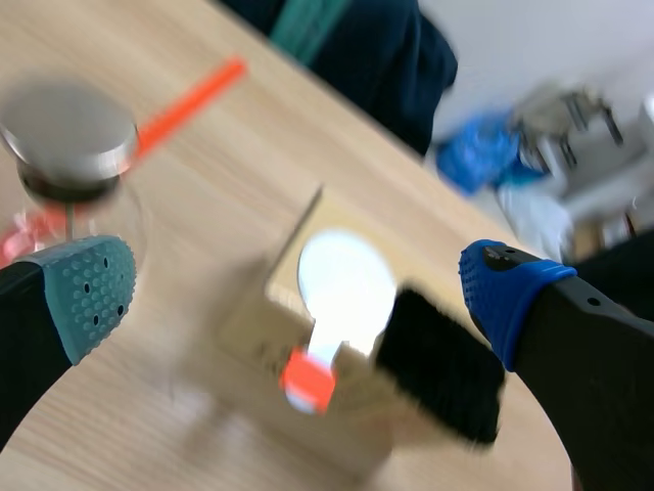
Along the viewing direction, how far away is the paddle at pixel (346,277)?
Approx. 25.7 cm.
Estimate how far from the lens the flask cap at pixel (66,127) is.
Approx. 16.0 cm.
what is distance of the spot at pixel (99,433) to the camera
Approx. 24.5 cm.
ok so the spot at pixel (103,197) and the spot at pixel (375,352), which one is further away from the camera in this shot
The spot at pixel (375,352).
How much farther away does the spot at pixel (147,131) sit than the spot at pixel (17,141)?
Approx. 20.8 cm.
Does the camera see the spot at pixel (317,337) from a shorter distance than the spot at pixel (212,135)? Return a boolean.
True
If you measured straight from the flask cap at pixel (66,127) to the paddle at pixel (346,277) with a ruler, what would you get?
Approx. 16.7 cm.
